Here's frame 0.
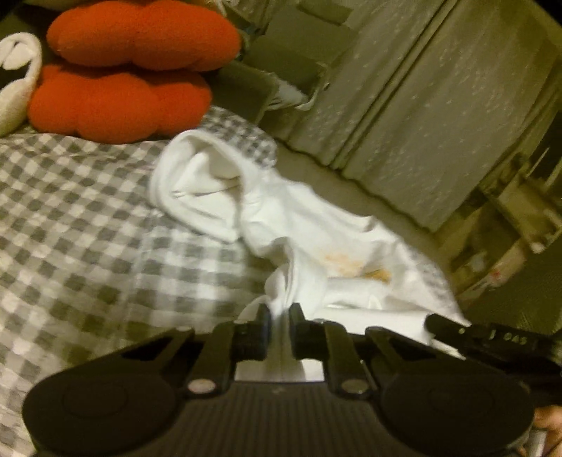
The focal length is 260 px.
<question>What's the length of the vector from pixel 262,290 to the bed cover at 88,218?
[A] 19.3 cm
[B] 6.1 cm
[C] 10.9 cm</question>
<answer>[A]</answer>
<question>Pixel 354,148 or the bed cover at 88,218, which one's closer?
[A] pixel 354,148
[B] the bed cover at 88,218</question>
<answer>[B]</answer>
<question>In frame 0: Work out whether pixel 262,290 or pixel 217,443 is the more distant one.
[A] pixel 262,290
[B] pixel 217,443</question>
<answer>[A]</answer>
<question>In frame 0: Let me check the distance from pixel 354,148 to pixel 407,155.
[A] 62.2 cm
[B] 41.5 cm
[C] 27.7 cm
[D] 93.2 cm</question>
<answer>[B]</answer>
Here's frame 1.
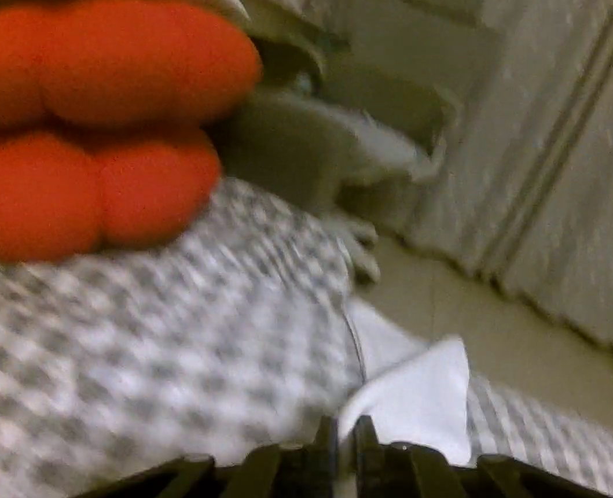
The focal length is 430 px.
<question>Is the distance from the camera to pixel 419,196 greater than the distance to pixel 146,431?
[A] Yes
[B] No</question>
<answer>[A]</answer>
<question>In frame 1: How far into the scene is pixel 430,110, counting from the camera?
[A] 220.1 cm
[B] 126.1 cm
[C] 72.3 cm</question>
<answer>[B]</answer>
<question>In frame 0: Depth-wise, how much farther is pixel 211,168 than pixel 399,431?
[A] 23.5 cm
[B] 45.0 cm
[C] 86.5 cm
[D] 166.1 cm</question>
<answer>[A]</answer>
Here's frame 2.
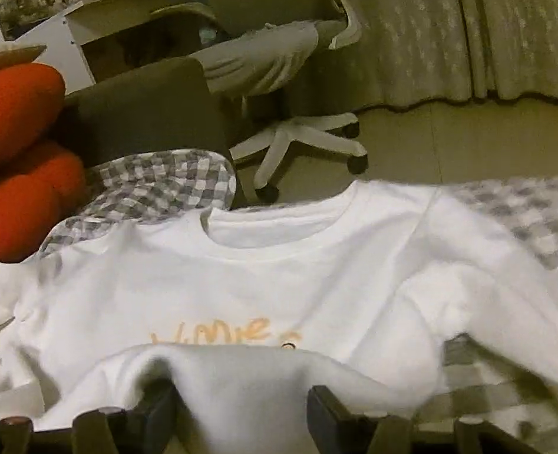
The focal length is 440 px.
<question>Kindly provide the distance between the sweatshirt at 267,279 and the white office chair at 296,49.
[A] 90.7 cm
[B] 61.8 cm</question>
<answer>[A]</answer>
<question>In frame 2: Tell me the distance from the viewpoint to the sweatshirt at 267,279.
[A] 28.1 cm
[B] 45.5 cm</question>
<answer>[A]</answer>
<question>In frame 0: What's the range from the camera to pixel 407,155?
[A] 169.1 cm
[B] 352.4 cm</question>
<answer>[A]</answer>
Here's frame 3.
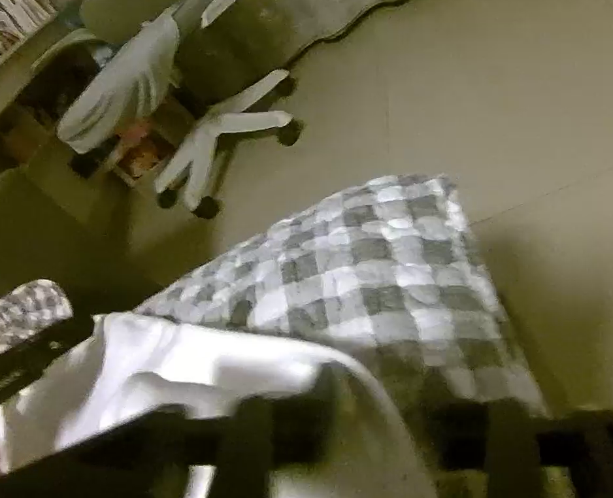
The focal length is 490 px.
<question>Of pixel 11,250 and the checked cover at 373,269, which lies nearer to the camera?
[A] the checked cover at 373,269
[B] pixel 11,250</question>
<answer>[A]</answer>
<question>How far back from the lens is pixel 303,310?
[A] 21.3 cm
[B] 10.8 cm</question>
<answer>[A]</answer>
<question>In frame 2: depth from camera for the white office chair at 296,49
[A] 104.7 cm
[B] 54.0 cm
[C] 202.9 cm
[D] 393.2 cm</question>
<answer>[A]</answer>
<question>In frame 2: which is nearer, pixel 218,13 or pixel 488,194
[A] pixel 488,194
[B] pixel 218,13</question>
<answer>[A]</answer>
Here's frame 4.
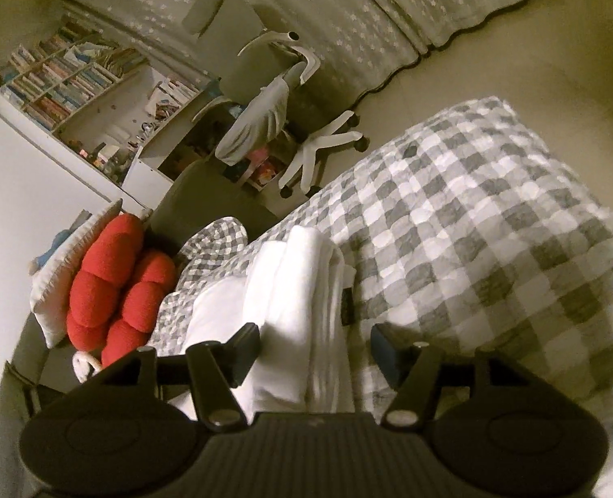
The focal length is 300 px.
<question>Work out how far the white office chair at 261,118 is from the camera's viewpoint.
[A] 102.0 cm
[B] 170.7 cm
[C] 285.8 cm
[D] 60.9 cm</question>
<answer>[A]</answer>
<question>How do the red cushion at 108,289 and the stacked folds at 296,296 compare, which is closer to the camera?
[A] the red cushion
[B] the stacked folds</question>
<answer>[B]</answer>
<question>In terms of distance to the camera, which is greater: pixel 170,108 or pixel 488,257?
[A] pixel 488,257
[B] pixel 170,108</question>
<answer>[B]</answer>
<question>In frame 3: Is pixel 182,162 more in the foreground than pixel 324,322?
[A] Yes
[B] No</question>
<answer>[B]</answer>
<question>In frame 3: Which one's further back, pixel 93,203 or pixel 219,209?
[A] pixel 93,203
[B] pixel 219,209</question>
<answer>[A]</answer>
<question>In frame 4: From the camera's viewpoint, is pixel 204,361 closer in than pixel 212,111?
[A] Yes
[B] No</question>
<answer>[A]</answer>
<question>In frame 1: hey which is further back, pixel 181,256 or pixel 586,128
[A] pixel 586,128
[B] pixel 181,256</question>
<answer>[A]</answer>
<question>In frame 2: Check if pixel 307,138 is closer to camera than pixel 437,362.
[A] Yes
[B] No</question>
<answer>[B]</answer>
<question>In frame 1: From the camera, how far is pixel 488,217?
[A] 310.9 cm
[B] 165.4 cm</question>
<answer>[B]</answer>
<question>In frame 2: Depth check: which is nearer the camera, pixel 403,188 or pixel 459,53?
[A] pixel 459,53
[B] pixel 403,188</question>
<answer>[B]</answer>
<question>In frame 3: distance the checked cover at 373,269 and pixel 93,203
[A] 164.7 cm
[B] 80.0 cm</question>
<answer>[A]</answer>
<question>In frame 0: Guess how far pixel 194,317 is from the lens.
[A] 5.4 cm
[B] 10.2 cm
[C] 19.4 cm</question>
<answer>[C]</answer>
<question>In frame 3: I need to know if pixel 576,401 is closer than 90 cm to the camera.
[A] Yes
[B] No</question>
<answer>[A]</answer>
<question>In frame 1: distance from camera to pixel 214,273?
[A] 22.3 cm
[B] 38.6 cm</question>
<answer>[B]</answer>
